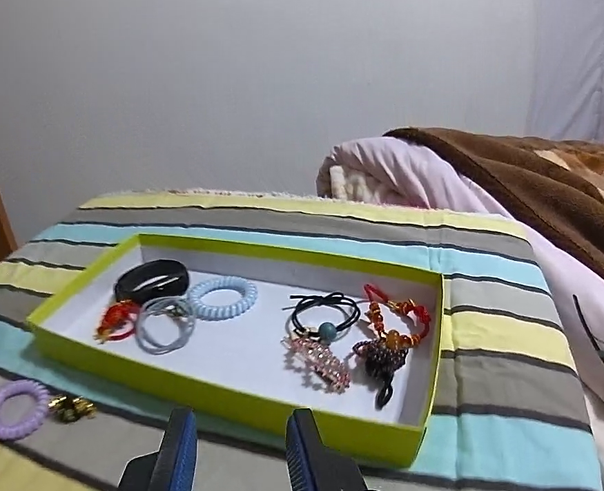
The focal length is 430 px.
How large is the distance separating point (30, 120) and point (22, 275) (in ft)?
3.39

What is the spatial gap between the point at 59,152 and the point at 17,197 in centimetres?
22.6

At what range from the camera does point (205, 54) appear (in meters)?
1.22

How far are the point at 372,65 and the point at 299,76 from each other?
0.27 meters

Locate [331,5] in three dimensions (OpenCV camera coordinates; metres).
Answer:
(0.124, -0.797, 1.250)

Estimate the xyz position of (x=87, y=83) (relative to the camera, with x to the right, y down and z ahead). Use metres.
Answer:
(-0.638, -0.533, 1.142)

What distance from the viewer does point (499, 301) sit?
0.32 m

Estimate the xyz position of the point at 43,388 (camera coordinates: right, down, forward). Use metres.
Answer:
(-0.171, 0.091, 0.233)

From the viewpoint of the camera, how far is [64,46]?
1.06m

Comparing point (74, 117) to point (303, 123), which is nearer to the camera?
point (74, 117)

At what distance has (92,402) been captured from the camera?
0.767 ft

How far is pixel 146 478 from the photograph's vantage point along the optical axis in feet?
0.25

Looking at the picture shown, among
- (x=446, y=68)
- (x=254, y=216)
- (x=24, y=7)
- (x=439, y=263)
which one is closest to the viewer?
(x=439, y=263)

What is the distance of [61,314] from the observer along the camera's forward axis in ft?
0.96

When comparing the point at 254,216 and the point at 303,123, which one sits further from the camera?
the point at 303,123

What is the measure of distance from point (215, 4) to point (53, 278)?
1.11 m

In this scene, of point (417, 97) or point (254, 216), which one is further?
point (417, 97)

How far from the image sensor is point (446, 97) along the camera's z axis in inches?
59.30

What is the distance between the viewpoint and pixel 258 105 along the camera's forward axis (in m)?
1.34

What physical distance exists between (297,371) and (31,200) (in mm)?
1358

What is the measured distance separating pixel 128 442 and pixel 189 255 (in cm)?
19.2

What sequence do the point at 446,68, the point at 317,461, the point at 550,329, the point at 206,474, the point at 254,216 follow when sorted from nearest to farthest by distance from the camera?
1. the point at 317,461
2. the point at 206,474
3. the point at 550,329
4. the point at 254,216
5. the point at 446,68

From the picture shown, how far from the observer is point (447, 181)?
2.013ft
